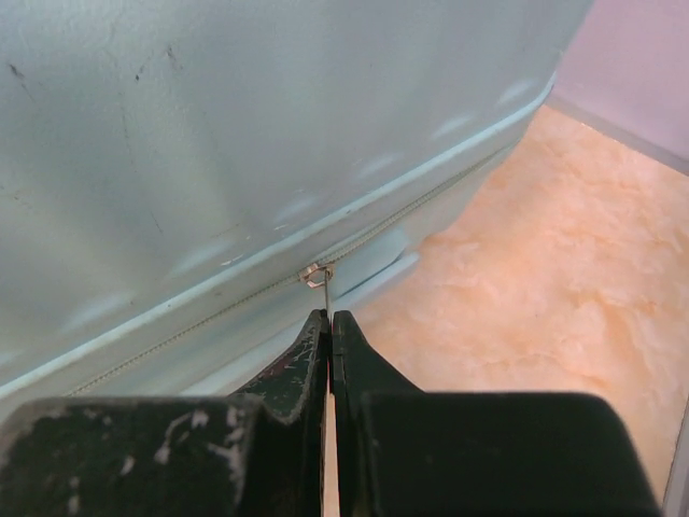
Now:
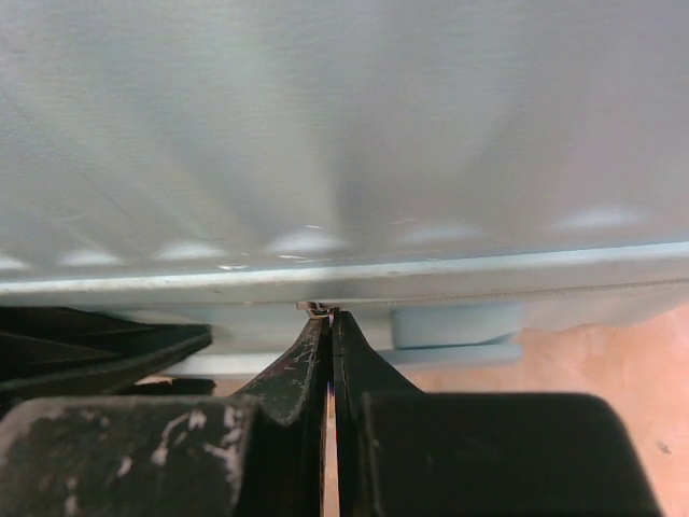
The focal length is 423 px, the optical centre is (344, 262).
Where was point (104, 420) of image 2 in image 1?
on the gripper
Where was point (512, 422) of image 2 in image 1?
on the gripper
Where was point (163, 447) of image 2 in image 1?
on the gripper
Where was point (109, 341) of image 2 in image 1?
out of view
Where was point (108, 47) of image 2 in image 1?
out of view
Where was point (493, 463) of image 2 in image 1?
on the gripper
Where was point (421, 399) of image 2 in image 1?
on the gripper
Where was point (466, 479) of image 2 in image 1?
on the gripper
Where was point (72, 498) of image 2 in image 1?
on the gripper
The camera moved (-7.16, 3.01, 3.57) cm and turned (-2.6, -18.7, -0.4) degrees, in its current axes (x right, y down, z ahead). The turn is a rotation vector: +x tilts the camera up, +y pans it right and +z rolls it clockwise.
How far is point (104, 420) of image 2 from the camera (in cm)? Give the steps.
Match in image 1: it moves with the camera, so can't triangulate
Depth ≈ 3.3 cm
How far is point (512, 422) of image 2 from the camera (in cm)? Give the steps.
Match in image 1: it moves with the camera, so can't triangulate
Depth ≈ 3.3 cm
